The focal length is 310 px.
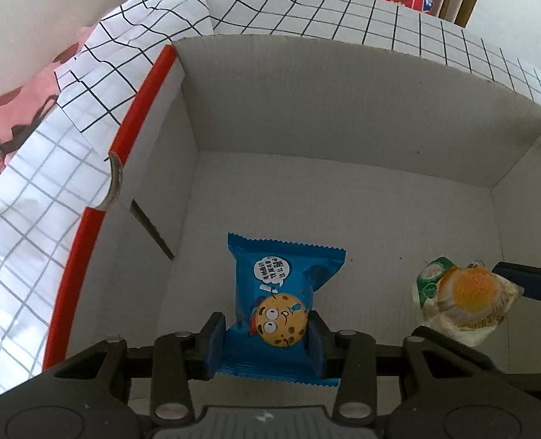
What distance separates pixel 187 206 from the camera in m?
0.232

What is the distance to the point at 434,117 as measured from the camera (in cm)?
19.1

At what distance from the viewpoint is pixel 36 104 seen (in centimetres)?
31.6

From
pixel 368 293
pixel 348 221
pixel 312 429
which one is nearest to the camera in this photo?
pixel 312 429

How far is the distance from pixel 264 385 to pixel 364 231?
128 mm

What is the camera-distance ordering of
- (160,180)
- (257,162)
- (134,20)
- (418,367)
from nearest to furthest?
(418,367) < (160,180) < (257,162) < (134,20)

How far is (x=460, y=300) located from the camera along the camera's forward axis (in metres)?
0.132

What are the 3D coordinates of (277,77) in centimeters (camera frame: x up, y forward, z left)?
(9.2, 18.7, -0.5)

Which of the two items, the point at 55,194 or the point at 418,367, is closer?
the point at 418,367

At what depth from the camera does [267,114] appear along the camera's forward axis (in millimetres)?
214

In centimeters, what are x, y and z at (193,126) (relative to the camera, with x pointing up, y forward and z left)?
(7.2, 22.7, 5.8)

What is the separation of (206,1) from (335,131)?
0.960 feet

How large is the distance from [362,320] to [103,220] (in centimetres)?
16.6

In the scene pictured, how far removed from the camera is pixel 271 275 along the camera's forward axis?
0.150 m

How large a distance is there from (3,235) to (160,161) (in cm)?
17.7

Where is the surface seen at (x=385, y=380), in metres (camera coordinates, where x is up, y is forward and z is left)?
(-0.102, 0.171, -0.074)

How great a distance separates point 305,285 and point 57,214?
0.226 metres

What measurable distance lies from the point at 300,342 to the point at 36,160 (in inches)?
11.42

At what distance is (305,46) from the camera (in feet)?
0.546

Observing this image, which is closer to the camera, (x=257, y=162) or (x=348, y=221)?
(x=348, y=221)

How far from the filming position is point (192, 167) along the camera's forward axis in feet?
0.778

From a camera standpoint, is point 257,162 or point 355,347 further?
point 257,162

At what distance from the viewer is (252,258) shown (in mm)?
157
